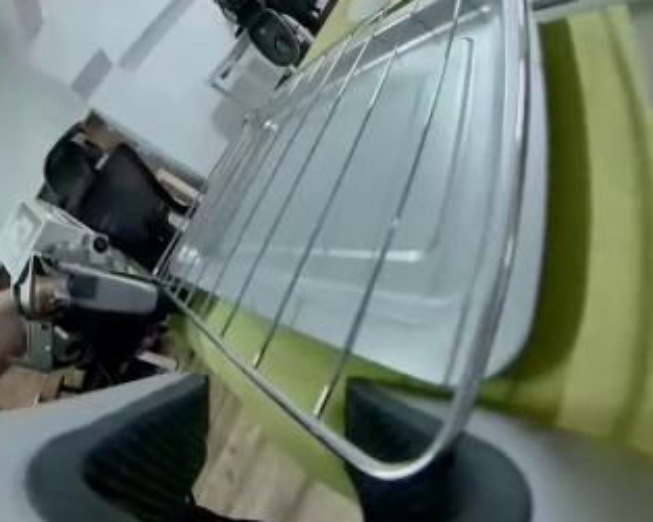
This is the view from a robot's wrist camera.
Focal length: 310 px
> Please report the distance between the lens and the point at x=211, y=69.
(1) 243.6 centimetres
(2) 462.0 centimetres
1
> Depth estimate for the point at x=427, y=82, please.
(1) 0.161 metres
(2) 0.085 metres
1
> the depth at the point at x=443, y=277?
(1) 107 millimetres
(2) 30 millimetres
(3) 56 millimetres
1
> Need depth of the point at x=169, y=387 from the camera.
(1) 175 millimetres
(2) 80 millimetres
2
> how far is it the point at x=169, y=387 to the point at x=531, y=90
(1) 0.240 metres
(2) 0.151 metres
2
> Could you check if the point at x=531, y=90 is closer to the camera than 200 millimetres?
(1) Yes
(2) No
1
